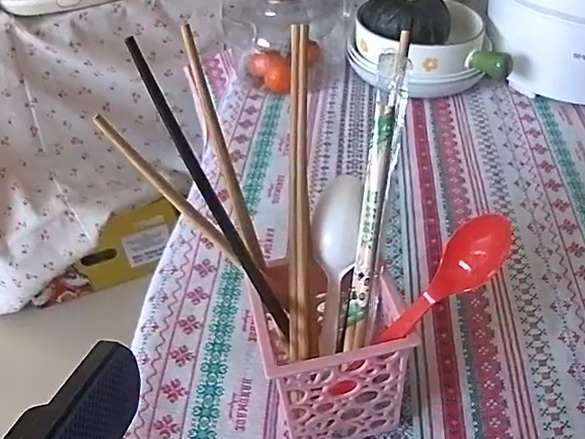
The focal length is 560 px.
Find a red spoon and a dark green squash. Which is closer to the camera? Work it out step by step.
Red spoon: at (478, 247), depth ~ 24.7 cm
Dark green squash: at (403, 7), depth ~ 59.8 cm
Depths: 24.7 < 59.8
Closer: red spoon
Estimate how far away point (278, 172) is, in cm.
52.5
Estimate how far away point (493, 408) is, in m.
0.341
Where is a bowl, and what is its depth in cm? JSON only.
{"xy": [443, 60], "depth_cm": 59.3}
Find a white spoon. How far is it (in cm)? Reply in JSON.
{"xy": [338, 210], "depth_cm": 30.1}
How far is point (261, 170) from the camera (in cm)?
52.7
